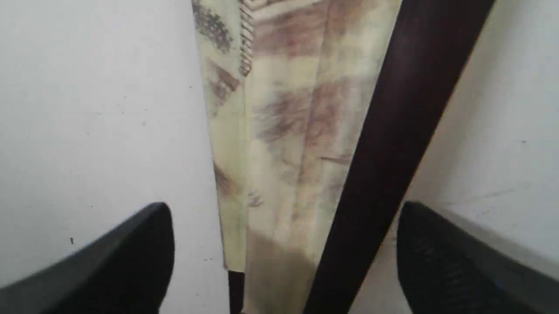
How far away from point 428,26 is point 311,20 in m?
0.035

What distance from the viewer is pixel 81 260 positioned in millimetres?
80

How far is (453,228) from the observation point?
96 millimetres

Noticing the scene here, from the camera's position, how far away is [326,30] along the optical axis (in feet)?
0.368

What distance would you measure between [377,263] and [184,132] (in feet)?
0.336

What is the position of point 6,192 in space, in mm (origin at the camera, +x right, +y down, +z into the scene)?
(-208, 44, 300)

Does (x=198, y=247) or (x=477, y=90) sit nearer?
(x=477, y=90)

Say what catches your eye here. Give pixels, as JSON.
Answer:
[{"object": "fan", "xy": [284, 130]}]

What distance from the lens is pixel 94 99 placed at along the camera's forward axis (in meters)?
0.221

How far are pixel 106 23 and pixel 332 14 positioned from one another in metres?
0.145

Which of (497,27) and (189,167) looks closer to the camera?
(497,27)

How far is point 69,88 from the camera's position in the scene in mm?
234

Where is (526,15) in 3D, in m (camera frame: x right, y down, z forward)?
(0.065, -0.032, 0.106)

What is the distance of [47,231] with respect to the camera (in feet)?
0.892

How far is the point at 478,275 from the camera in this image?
0.246 feet

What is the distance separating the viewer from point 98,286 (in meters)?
0.075

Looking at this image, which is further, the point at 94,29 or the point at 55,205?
the point at 55,205

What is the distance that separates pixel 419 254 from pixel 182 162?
0.121 meters
